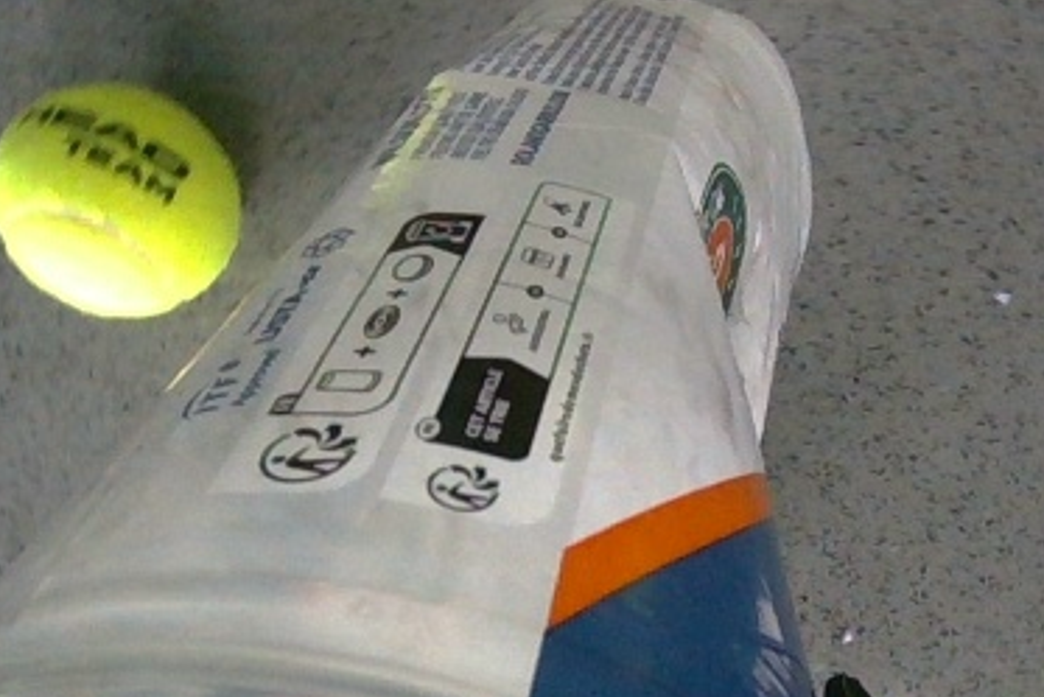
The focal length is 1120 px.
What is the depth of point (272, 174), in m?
0.349
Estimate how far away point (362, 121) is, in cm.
34.2
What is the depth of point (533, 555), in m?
0.073
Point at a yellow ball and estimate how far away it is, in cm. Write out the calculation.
Pixel: (113, 194)
Edge pixels: (114, 85), (114, 314)
Span in pixels = 314 − 85 = 229 px
Real span ≈ 6.5 cm
Distance = focal length × real span / span in pixels = 1120 × 6.5 / 229 = 31.8 cm
